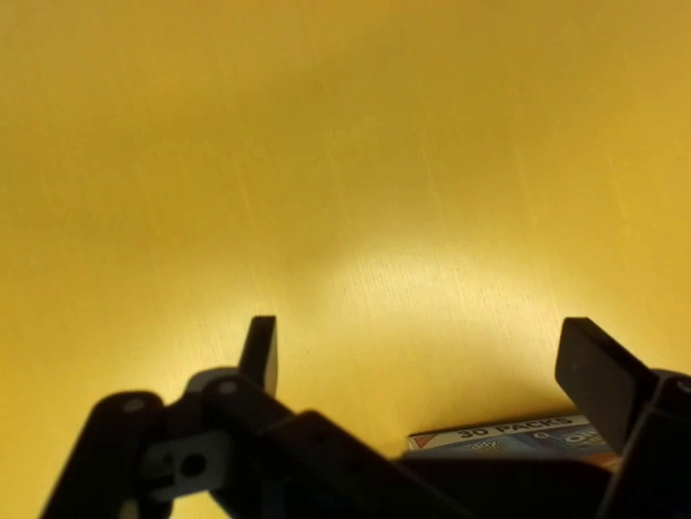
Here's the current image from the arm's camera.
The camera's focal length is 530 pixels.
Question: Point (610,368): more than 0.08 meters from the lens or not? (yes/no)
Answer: yes

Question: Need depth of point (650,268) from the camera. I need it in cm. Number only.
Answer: 62.3

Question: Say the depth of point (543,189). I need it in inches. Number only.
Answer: 24.1

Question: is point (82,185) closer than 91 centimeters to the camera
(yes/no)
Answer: yes

